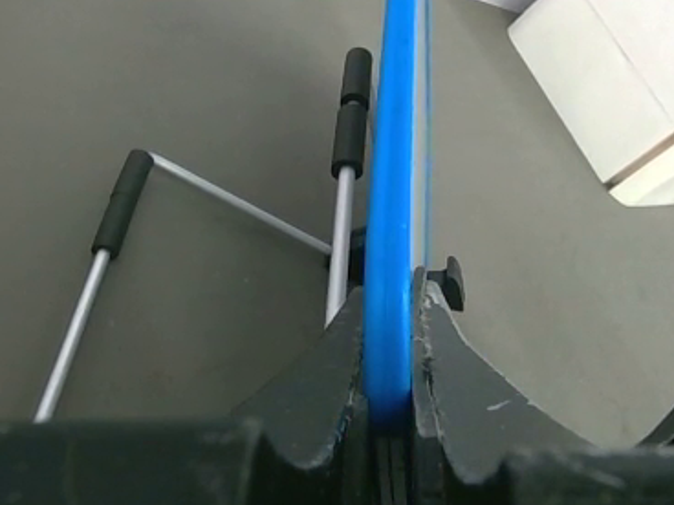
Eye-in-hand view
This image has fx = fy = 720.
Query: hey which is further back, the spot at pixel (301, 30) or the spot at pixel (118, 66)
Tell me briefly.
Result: Probably the spot at pixel (301, 30).
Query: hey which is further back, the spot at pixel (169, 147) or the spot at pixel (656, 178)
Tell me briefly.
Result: Probably the spot at pixel (656, 178).
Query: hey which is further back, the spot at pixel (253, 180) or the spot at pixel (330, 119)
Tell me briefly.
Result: Probably the spot at pixel (330, 119).
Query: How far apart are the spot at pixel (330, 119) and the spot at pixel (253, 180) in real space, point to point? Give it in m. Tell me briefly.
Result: Roughly 0.084 m.
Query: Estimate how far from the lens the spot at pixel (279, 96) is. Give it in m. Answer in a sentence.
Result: Its depth is about 0.399 m.
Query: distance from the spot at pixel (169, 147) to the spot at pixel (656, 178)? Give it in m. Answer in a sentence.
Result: I get 0.421 m.
